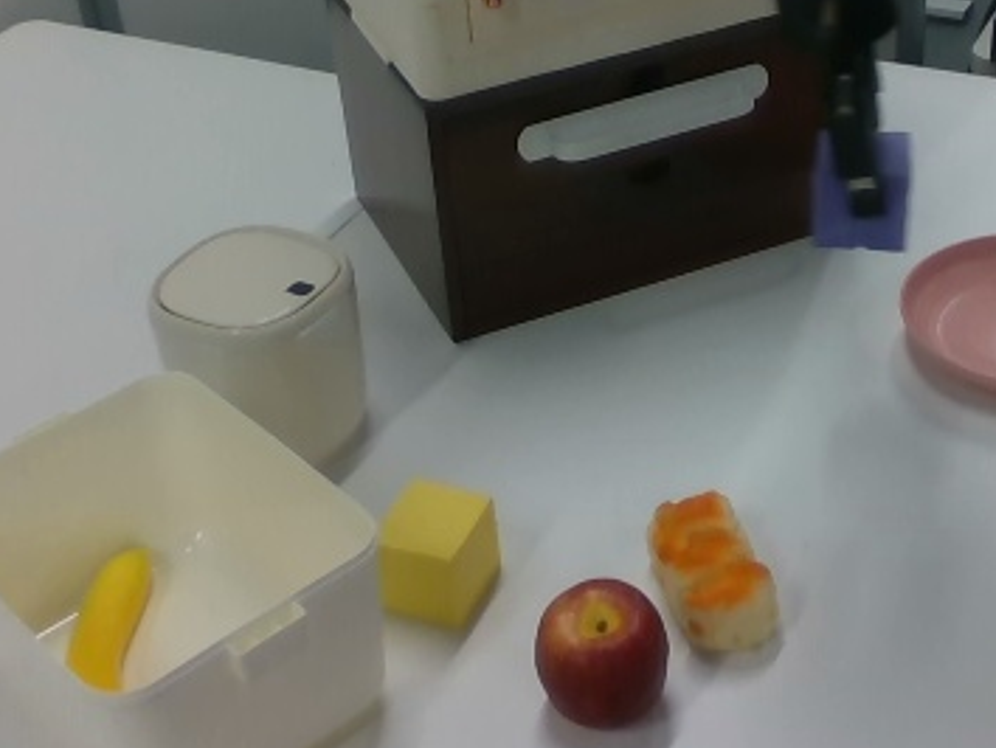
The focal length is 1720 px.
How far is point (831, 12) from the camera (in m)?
1.05
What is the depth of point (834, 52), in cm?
106.0
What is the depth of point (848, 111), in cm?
105.0
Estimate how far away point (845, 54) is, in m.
1.06
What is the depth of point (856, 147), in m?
1.07
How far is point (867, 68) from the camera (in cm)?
108.4
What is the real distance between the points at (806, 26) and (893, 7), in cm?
5.5
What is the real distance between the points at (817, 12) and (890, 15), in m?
0.05
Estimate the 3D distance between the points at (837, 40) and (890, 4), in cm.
4.0
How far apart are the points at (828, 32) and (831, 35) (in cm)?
0.3
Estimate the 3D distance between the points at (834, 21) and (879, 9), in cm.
2.9
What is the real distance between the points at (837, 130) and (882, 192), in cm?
8.1
